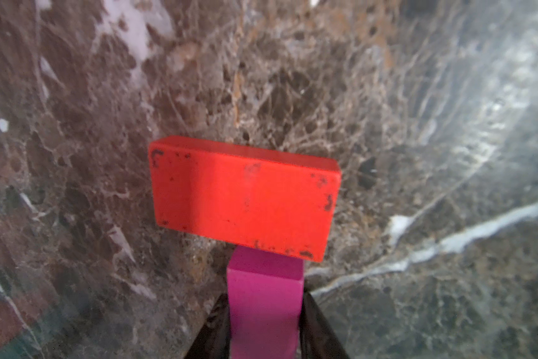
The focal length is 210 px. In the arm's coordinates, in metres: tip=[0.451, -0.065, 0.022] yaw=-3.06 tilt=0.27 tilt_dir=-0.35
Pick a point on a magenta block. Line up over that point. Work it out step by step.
Magenta block: at (266, 282)
Where the gripper would land: (265, 304)
Offset right in the image ≈ 0.003 m
Offset up in the image ≈ 0.021 m
Image right, in the arm's axes = (cos(yaw), sin(yaw)) = (cos(-3.06), sin(-3.06)) = (-0.997, -0.082)
Image up, in the arm's axes = (-sin(yaw), cos(yaw)) = (0.082, -0.997)
Move = offset right × image right + offset up × image up = 0.003 × (-0.997, -0.082) + 0.021 × (0.082, -0.997) = (-0.001, -0.021) m
Target = tip + move = (0.451, -0.065) + (-0.001, -0.021) = (0.450, -0.086) m
Length of the move = √((-0.001)² + (-0.021)²) = 0.021 m
Already lined up (within 0.02 m)? 0.021 ≥ 0.02, so no
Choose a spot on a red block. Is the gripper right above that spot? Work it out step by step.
Red block: at (243, 196)
Where the gripper would land: (265, 304)
Offset right in the image ≈ -0.005 m
Offset up in the image ≈ 0.054 m
Image right, in the arm's axes = (cos(yaw), sin(yaw)) = (cos(-3.06), sin(-3.06)) = (-0.997, -0.082)
Image up, in the arm's axes = (-sin(yaw), cos(yaw)) = (0.082, -0.997)
Move = offset right × image right + offset up × image up = -0.005 × (-0.997, -0.082) + 0.054 × (0.082, -0.997) = (0.009, -0.053) m
Target = tip + move = (0.451, -0.065) + (0.009, -0.053) = (0.460, -0.118) m
Length of the move = √(0.009² + (-0.053)²) = 0.054 m
Lined up (within 0.02 m)? 0.054 ≥ 0.02, so no
